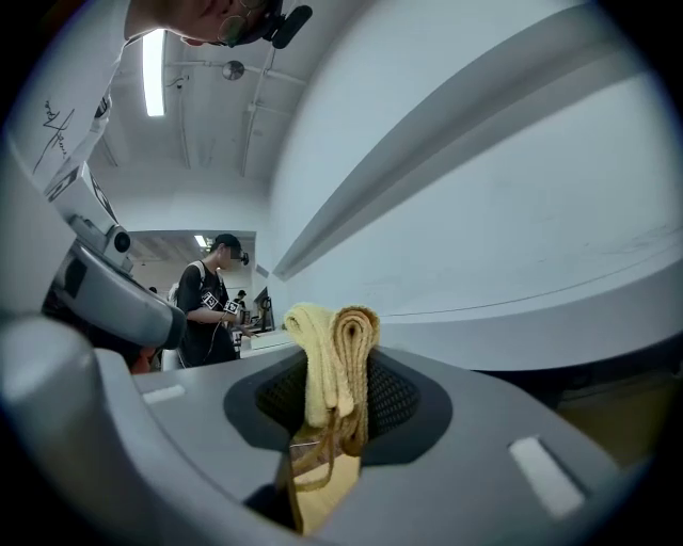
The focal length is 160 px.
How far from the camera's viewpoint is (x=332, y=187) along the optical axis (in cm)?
72.0

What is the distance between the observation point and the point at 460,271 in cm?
43.0

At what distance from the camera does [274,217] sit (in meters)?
1.899

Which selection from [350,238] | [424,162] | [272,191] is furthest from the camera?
[272,191]

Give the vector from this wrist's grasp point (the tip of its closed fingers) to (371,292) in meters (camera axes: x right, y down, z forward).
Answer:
(0.153, 0.064, 0.660)

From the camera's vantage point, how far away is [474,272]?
39.5cm

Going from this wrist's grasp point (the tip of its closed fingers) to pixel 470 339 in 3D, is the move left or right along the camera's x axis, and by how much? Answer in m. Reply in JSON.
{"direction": "right", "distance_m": 0.382}

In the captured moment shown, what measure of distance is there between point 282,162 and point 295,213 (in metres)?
0.988

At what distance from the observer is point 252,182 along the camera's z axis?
229.1 centimetres

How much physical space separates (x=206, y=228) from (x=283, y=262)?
1.324 meters

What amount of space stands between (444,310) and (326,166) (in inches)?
33.47

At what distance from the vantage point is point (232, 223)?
6.663ft

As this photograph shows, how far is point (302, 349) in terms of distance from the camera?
87mm

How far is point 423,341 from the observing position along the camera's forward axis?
51.9 cm

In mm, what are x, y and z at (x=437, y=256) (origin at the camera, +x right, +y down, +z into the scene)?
(319, -40, 495)

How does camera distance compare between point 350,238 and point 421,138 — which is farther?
point 350,238

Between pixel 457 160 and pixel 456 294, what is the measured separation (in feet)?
1.433

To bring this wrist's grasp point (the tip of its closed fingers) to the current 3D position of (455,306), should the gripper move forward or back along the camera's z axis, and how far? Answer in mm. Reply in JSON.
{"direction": "forward", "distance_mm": 334}

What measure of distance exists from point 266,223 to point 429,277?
2413 mm

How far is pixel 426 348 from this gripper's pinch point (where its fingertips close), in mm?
556

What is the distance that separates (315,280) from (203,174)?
2.602 meters

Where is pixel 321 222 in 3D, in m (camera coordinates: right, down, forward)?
(-0.127, -0.293, 0.998)

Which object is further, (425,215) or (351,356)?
(425,215)

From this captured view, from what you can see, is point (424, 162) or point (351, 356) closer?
point (351, 356)

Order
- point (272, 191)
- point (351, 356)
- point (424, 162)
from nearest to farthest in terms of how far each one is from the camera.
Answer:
point (351, 356), point (424, 162), point (272, 191)

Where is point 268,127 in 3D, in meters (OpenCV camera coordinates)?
(-0.935, -1.802, 1.561)

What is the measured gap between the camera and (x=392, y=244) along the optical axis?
0.659 meters
